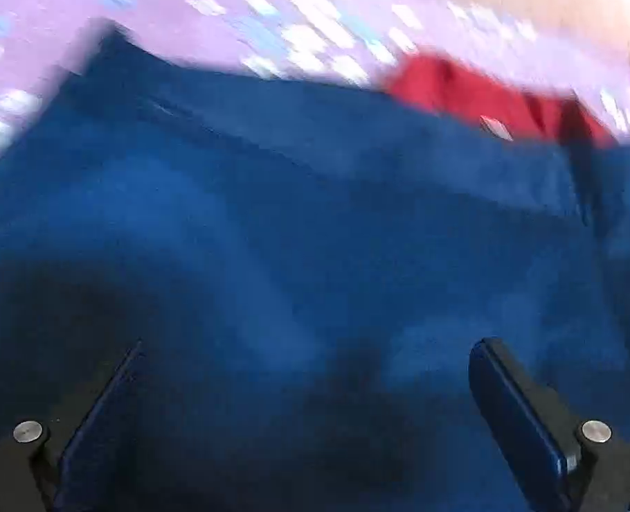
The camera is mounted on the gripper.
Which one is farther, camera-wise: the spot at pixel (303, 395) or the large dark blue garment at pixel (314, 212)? The large dark blue garment at pixel (314, 212) sits farther back.
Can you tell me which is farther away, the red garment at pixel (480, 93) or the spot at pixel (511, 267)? Probably the red garment at pixel (480, 93).
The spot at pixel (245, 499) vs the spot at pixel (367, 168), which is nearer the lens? Looks like the spot at pixel (245, 499).
